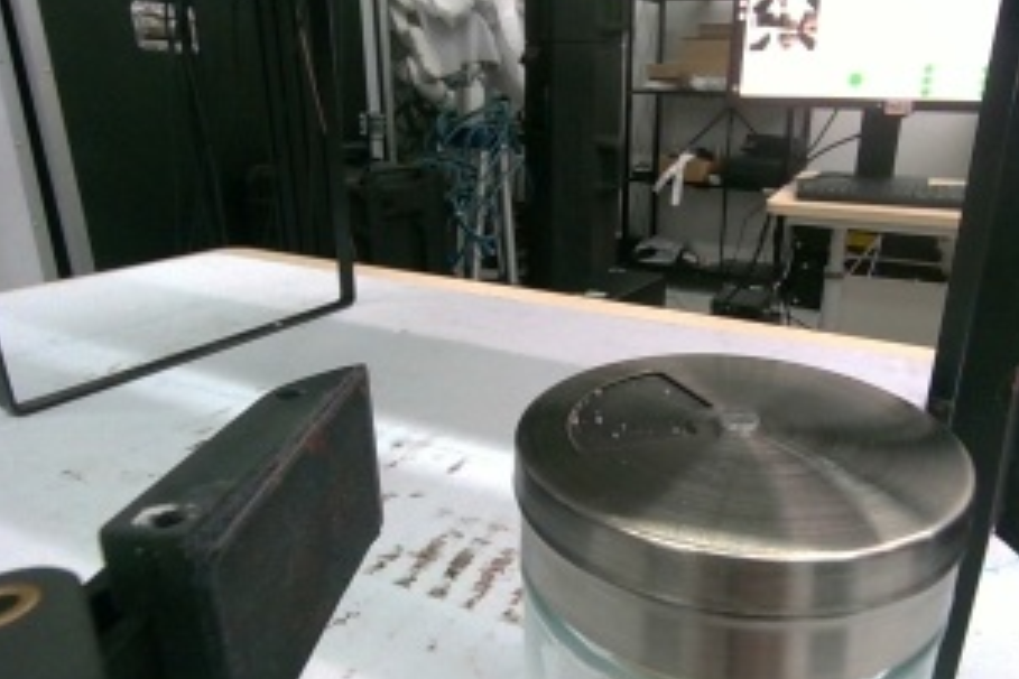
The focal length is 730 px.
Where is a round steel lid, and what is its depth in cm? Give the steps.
Pixel: (741, 485)
Opposite edges: (519, 487), (970, 487)
Span in the image = 970 − 519 = 451 px
True span ≈ 4.4 cm
Depth = focal length × true span / span in the image = 730 × 4.4 / 451 = 7.1 cm
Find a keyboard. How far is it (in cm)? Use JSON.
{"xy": [913, 193], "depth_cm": 127.4}
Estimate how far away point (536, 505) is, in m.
0.071
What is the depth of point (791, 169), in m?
2.836
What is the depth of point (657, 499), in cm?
6.6
